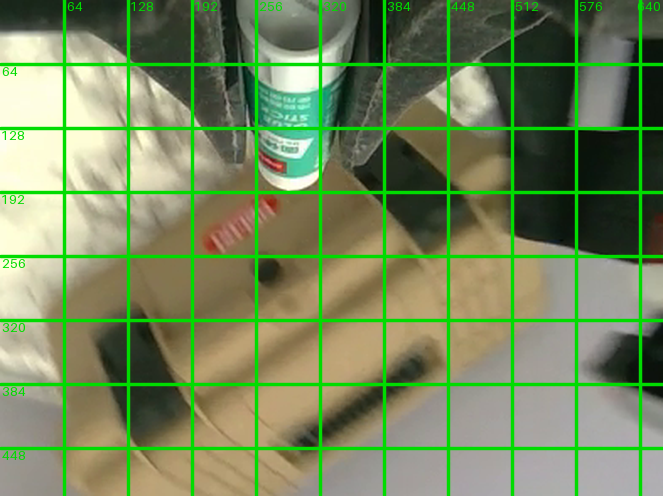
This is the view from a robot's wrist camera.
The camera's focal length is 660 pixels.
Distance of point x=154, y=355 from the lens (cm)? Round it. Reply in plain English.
Maybe 51cm.
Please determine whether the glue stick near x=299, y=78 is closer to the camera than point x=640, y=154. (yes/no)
yes
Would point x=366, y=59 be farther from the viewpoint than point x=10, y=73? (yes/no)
no
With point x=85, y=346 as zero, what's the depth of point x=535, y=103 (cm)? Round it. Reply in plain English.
Something like -29cm.
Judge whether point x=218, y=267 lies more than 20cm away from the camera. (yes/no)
yes
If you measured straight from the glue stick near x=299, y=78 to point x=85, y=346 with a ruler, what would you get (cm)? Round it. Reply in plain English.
Roughly 51cm in a straight line.
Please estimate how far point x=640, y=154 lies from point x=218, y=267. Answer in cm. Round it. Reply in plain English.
~37cm
